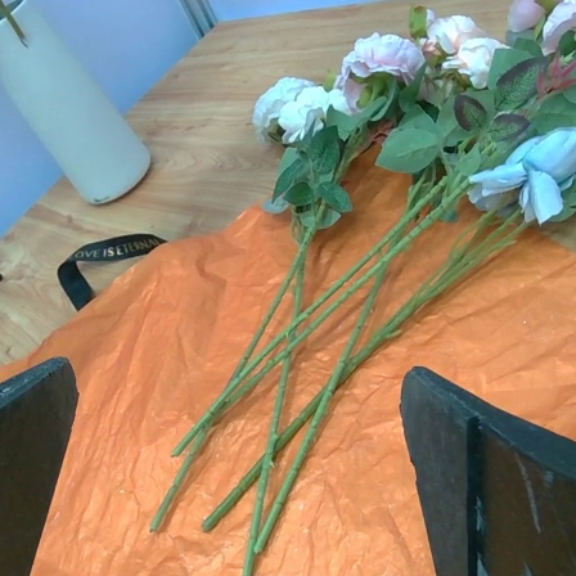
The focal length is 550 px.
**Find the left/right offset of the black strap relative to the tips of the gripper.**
Just about 13.3 cm left.

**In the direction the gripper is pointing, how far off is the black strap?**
About 32.9 cm along the axis.

